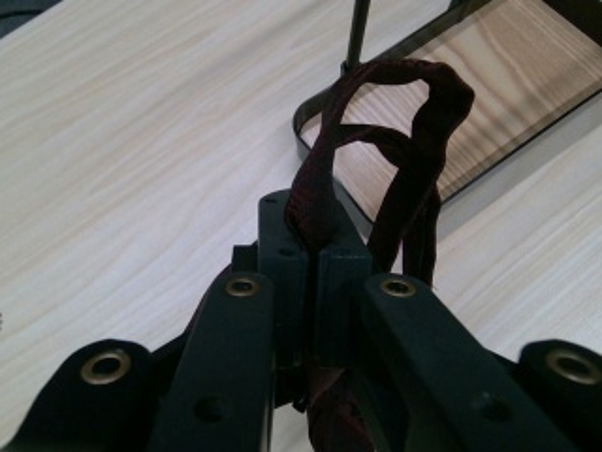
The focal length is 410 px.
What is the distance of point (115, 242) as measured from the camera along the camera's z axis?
25.8 cm

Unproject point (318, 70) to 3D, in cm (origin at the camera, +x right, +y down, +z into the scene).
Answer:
(1.2, -11.0, 29.2)

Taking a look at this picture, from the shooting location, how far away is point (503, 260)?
244mm

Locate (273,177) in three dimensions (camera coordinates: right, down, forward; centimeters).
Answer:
(-1.8, -3.1, 26.7)

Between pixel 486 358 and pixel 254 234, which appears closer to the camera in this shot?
pixel 486 358

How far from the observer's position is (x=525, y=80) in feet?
0.888

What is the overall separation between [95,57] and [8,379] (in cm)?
23.8

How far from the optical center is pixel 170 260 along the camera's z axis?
0.828 ft

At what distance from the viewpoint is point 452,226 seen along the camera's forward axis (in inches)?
9.91

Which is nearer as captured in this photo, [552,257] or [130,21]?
[552,257]

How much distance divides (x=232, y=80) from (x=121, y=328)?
7.34 inches

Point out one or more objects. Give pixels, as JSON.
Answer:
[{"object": "dark red strap", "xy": [396, 142]}]

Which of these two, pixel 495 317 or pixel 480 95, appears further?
pixel 480 95

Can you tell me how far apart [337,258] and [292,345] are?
0.070ft

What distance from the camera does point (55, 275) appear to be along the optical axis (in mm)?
253

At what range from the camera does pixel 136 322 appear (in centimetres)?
24.1

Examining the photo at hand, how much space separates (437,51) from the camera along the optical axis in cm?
28.1

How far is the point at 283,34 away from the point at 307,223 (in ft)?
0.836
